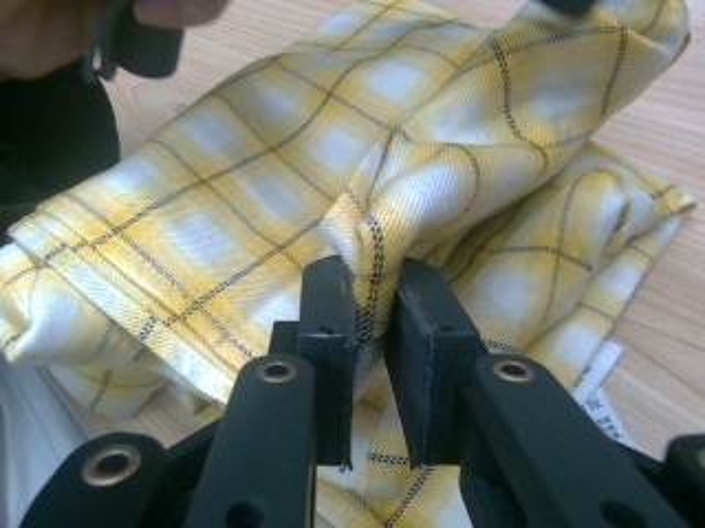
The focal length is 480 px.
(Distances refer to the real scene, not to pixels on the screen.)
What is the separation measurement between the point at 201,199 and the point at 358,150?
4.5 centimetres

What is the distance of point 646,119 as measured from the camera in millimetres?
199

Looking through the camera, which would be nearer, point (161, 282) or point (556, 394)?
point (556, 394)

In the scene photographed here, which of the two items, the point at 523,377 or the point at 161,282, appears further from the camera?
the point at 161,282

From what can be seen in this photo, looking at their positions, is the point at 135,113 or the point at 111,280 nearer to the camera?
the point at 111,280

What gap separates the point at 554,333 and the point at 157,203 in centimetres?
11.7

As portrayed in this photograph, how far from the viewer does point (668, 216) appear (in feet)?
0.546

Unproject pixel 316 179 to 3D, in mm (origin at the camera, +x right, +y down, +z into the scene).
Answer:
(-10, -23, 129)

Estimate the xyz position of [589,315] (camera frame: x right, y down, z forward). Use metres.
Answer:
(0.071, 0.016, 0.148)

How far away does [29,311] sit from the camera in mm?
90

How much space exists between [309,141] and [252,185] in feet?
0.084

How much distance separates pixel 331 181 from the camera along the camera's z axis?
0.418 feet

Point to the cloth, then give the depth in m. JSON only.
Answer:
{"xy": [300, 177], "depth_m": 0.129}

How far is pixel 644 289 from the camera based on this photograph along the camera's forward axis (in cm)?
15.7

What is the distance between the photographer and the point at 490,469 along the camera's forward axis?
0.212 feet

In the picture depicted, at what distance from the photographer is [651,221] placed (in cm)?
15.4

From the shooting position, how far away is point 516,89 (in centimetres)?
10.3

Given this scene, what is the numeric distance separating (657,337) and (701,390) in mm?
17
